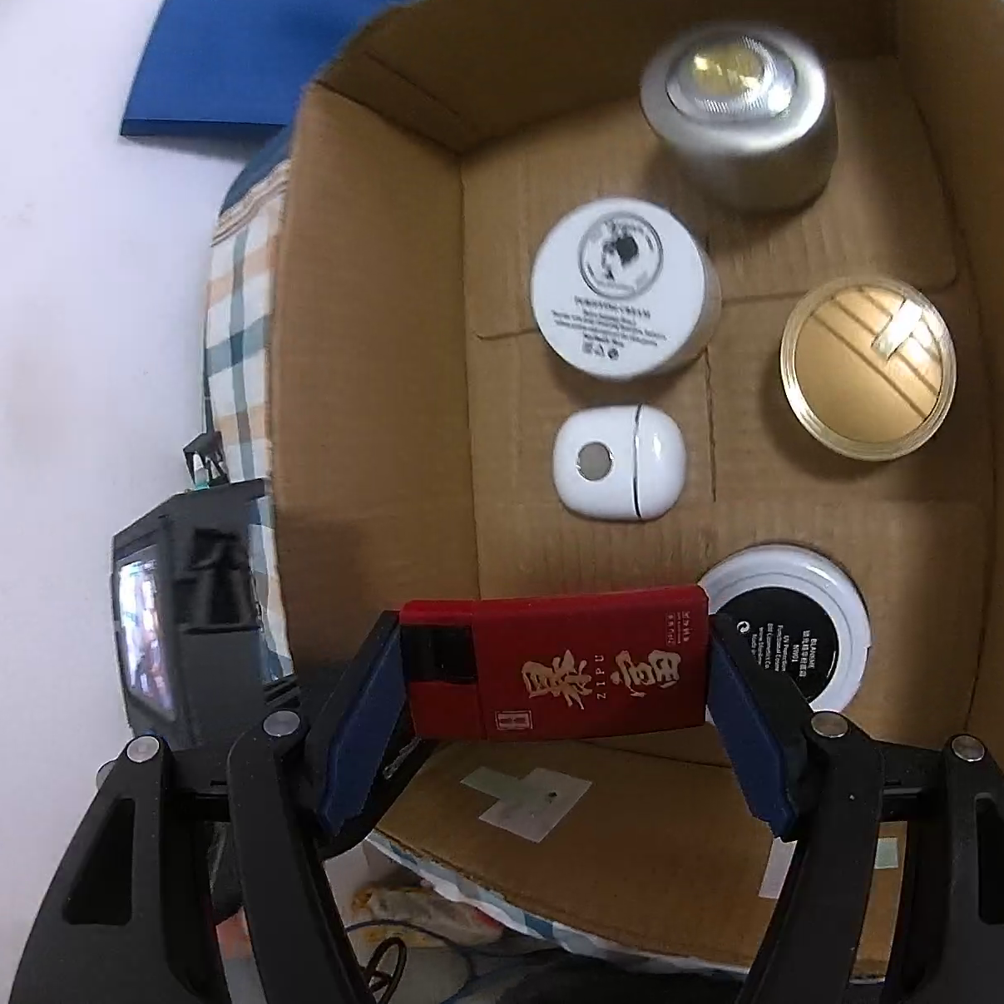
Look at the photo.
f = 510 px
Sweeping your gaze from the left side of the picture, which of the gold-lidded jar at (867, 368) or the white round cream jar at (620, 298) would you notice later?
the gold-lidded jar

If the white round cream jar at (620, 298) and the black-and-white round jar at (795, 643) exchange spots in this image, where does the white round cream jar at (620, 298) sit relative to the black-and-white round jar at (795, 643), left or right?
right

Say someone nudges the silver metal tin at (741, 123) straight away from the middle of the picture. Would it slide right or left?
right

